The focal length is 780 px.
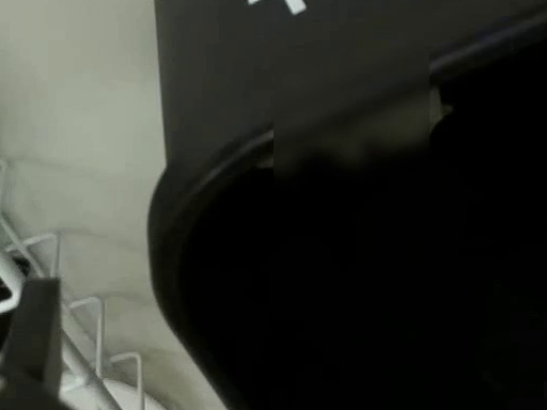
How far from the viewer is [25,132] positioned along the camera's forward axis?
31.2 centimetres

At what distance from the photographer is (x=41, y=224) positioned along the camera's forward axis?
34.2 centimetres

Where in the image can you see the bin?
(340, 36)

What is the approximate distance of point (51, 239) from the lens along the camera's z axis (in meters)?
0.347

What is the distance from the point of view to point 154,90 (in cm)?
31.0

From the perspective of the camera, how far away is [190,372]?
42.0 cm

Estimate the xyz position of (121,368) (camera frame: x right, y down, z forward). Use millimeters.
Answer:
(-80, 87, 407)

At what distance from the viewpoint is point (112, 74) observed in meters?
0.303

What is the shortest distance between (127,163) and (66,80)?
0.047 metres

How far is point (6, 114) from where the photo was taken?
0.304m

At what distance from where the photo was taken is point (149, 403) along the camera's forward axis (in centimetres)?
41.1

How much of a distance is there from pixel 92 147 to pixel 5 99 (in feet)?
0.136

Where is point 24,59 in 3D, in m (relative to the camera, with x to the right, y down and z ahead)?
(-0.096, -0.057, 0.292)

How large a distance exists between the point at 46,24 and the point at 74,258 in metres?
0.119
